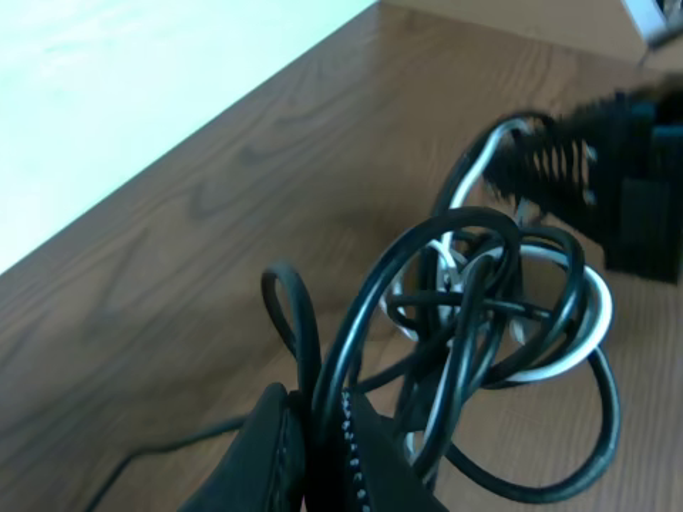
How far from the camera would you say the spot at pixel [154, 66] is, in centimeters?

42.8

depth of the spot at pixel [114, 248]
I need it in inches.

15.5

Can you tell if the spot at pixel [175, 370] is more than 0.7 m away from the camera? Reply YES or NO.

NO.

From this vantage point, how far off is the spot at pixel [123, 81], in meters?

0.404

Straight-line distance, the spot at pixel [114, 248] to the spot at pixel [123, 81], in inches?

5.9

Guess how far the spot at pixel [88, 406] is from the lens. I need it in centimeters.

30.2

